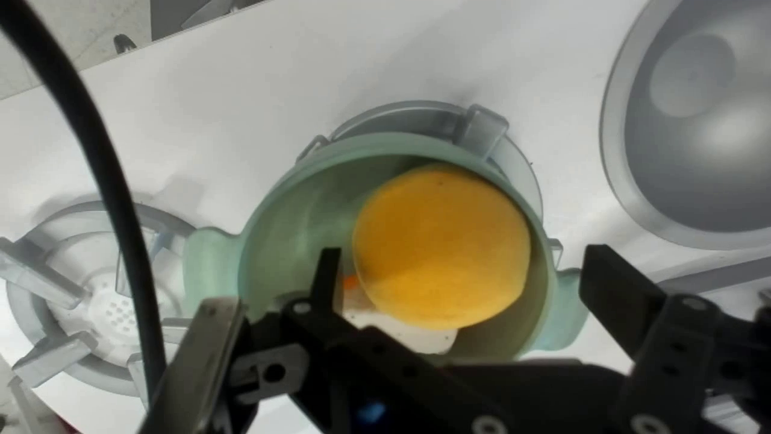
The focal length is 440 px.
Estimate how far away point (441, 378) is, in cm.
8.1
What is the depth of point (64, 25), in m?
0.98
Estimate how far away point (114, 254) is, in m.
0.23
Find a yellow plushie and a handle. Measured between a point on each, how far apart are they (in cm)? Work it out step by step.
Yellow plushie: pixel (440, 232), depth ≈ 15.0 cm
Handle: pixel (568, 312), depth ≈ 17.4 cm
Gap across the image ≈ 6.2 cm
Depth gap = 17.4 − 15.0 = 2.4 cm
Straight-line distance = √(gap across the image² + depth gap²) = √(6.2² + 2.4²) = 6.6 cm
